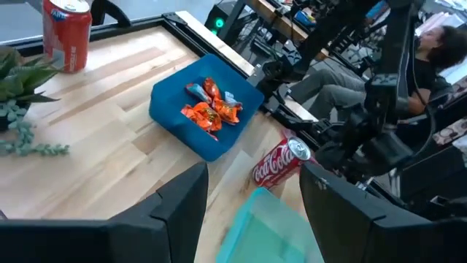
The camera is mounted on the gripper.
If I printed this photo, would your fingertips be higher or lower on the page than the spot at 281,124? lower
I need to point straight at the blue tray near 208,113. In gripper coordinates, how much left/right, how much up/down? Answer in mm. 70 millimeters to the left, 81 millimeters down
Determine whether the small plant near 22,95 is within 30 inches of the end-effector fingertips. yes
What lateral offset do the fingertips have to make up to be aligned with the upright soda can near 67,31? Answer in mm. 279 millimeters to the left
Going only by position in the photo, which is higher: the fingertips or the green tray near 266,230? the fingertips
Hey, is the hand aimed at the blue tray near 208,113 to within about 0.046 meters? no
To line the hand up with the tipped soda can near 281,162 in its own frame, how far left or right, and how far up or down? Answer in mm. 77 millimeters to the right, 150 millimeters down
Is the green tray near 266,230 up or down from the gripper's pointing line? down
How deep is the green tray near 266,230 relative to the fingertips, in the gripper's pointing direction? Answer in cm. roughly 26.5 centimeters
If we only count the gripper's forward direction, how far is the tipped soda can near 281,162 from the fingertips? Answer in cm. roughly 30.8 centimeters
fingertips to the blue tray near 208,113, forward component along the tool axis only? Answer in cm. roughly 40.6 centimeters
